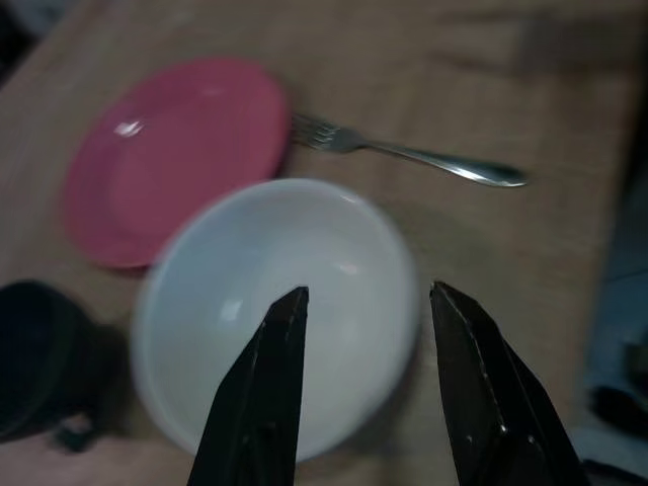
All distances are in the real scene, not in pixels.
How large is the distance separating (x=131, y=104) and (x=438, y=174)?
287mm

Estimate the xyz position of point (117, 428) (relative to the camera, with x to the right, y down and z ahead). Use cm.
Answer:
(-13.1, 11.8, 25.7)

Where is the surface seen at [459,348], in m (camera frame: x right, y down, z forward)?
(0.027, 0.023, 0.085)

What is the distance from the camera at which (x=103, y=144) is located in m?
0.372

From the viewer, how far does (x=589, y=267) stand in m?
0.231

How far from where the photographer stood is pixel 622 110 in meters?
0.268

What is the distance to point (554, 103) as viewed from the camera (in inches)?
11.19

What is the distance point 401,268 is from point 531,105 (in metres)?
0.167

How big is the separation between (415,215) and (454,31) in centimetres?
18.1

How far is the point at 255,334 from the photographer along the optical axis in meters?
0.086

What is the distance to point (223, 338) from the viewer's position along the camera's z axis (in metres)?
0.249

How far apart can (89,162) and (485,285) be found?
338 millimetres

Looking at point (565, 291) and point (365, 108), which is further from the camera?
point (365, 108)

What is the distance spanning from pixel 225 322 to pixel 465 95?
234mm

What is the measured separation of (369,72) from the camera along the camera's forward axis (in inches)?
13.73

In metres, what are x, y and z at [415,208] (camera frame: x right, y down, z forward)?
(0.057, -0.021, 0.272)

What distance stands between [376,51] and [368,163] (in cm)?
12.3

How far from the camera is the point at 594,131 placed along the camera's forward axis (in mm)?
266

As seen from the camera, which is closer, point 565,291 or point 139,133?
point 565,291

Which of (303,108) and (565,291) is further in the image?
(303,108)

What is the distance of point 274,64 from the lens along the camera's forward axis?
0.383 metres
